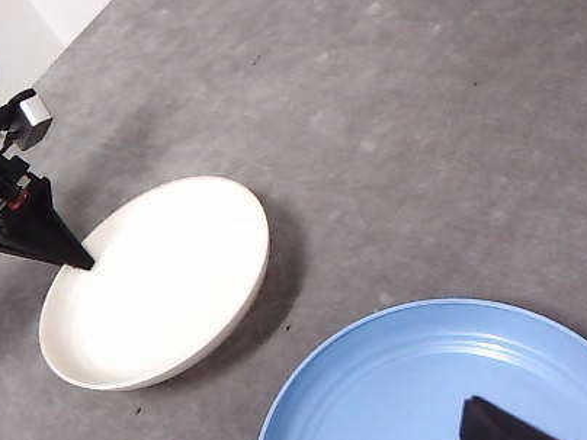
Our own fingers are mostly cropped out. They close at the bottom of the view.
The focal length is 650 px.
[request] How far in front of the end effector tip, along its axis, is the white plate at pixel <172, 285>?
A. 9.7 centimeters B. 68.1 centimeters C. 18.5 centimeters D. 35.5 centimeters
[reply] D.
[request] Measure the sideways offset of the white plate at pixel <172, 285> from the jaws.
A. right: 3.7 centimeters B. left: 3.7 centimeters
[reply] B.
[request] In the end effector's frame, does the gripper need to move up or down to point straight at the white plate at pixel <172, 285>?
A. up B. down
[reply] B.
